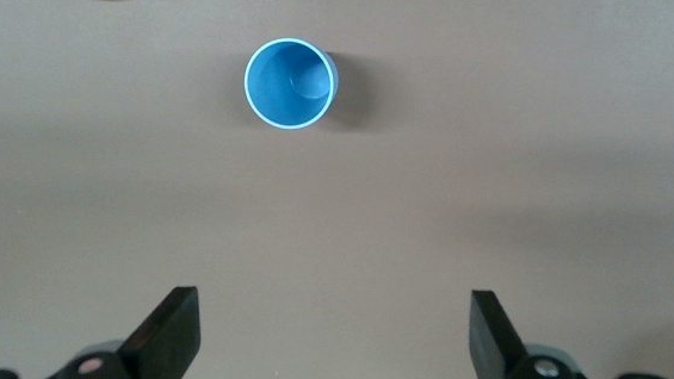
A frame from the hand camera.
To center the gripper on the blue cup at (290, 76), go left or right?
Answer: It's left for the blue cup at (290, 76).
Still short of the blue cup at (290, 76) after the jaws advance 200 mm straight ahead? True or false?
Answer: true
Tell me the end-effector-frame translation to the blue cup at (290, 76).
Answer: Shift 71 mm to the left, 81 mm up and 347 mm forward.
